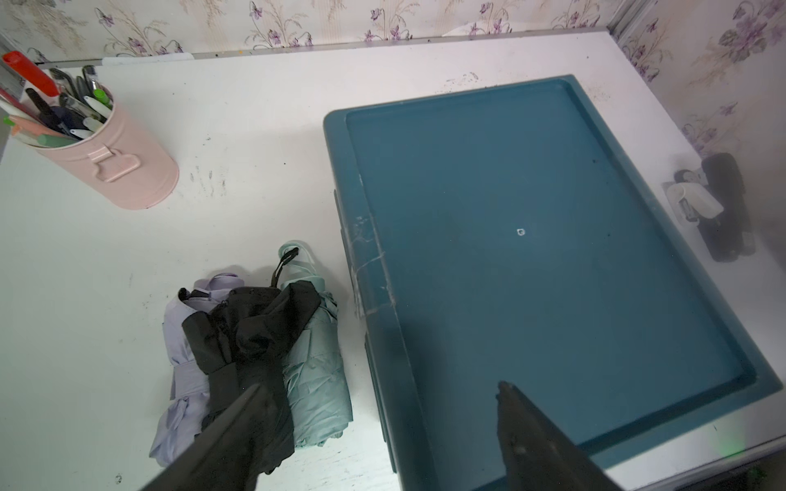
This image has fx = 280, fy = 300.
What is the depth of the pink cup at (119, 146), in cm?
31.9
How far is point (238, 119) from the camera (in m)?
0.45
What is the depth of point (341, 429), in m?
0.26
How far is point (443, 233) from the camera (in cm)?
15.3
